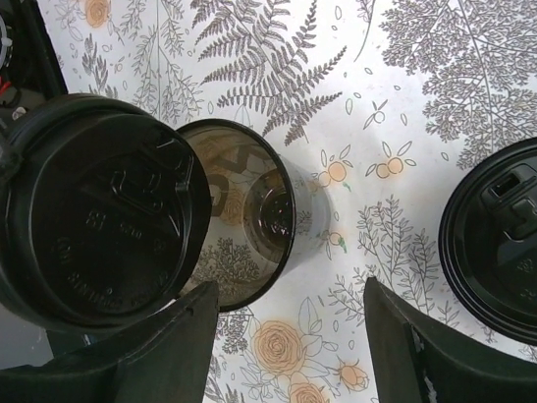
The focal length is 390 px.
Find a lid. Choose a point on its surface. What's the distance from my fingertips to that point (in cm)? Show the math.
Where the fingertips would meet: pixel (291, 290), depth ≈ 14.9 cm
Lid: pixel (524, 235), depth ≈ 17.6 cm
Ahead = object depth - fingertip depth = 17.6 - 14.9 = 2.7 cm
Right of the fingertips ≈ 10.7 cm
Down from the fingertips ≈ -2.1 cm
Total distance = √(ahead² + right² + down²) = √(2.7² + 10.7² + (-2.1)²) = 11.2 cm
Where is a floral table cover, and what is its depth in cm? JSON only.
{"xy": [385, 95], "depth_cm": 23.3}
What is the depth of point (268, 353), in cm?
27.6
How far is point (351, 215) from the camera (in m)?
0.246
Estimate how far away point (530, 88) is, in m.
0.203
